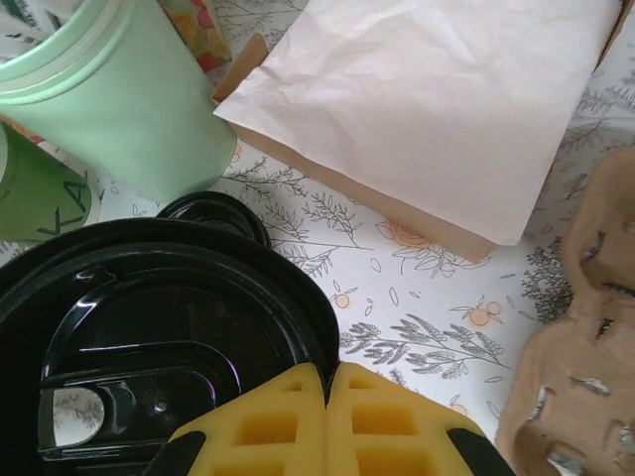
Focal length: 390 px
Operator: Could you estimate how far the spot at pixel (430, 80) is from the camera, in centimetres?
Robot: Around 25.3 centimetres.
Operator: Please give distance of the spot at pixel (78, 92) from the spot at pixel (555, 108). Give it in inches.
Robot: Around 10.4 inches.
